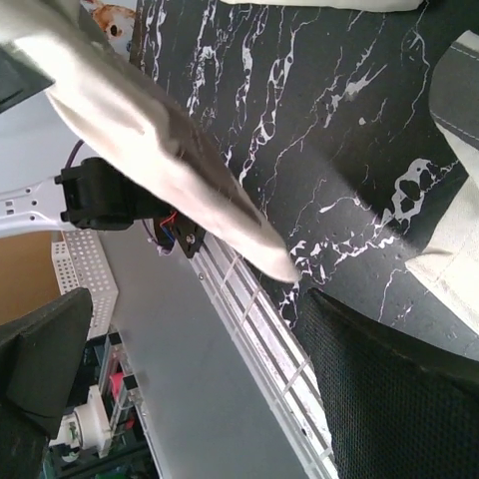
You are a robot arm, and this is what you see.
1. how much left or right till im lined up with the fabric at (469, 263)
About 15.4 centimetres right, I think.
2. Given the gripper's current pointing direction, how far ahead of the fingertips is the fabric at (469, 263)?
5.3 centimetres ahead.
